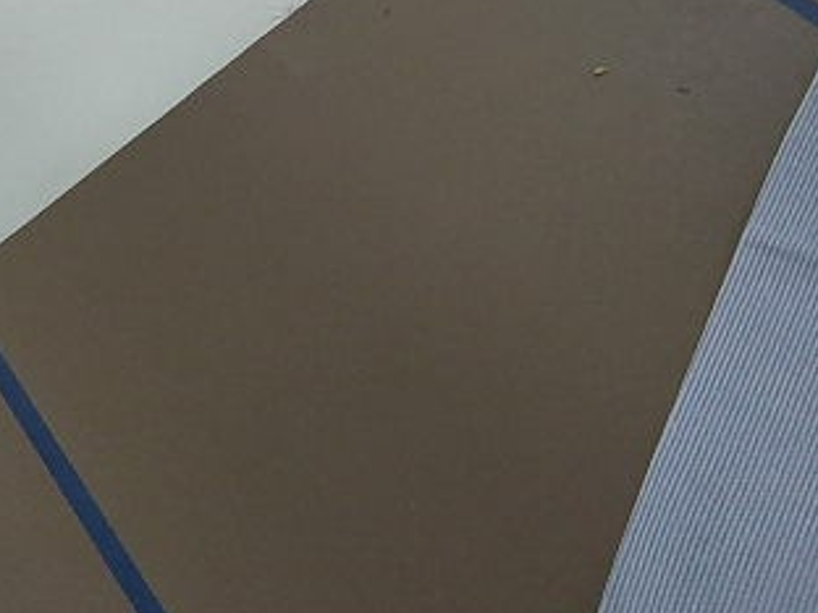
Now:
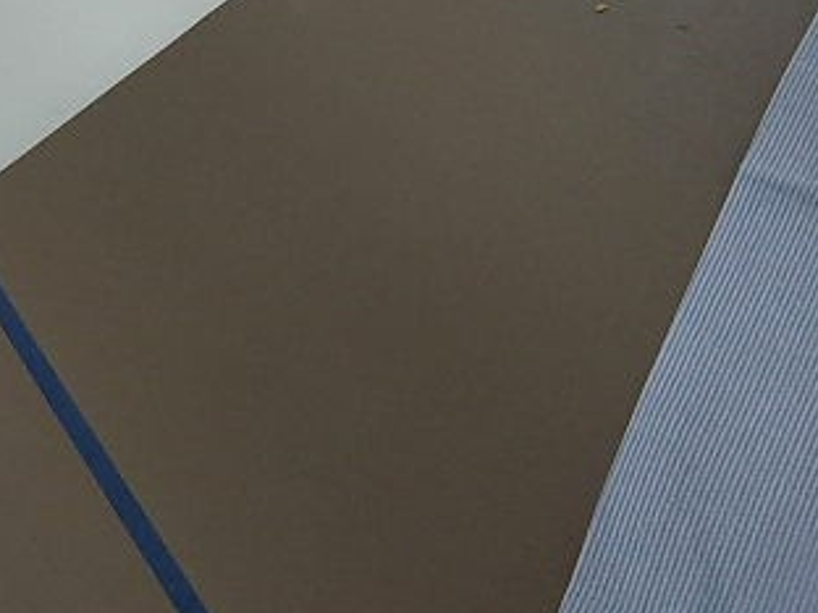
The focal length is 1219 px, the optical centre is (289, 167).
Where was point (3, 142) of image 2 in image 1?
[5, 204]
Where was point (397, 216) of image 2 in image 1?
[400, 284]
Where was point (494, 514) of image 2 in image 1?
[504, 591]
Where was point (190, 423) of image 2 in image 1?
[196, 498]
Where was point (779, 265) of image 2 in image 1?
[785, 333]
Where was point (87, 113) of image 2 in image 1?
[89, 181]
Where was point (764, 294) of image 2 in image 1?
[770, 363]
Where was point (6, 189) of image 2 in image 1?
[9, 259]
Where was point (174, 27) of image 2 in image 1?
[174, 86]
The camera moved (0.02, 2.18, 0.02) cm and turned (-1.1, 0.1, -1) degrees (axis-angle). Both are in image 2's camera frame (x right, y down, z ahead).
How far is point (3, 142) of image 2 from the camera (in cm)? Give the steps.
Same point in image 1: (5, 204)
Lens distortion: small
Corrected for the turn = (5, 204) rotated by (1.1, -0.1, 1) degrees = (2, 176)
Shift in y = 176 - 142 = 34 px
Pixels from centre = 176 - 167 = 9 px
Depth = (focal length × move down - pixels from centre × move ahead) / shift = (1219 × 2.18 - 9 × 0.02) / 34 = (2657.42 - 0.18) / 34 = 2657.24 / 34 = 78.2 cm
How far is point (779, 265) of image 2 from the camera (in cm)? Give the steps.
Same point in image 1: (785, 333)
Lens distortion: small
Corrected for the turn = (785, 333) rotated by (1.1, -0.1, 1) degrees = (779, 318)
Shift in y = 318 - 265 = 53 px
Pixels from centre = 318 - 167 = 151 px
Depth = (focal length × move down - pixels from centre × move ahead) / shift = (1219 × 2.18 - 151 × 0.02) / 53 = (2657.42 - 3.02) / 53 = 2654.4 / 53 = 50.1 cm
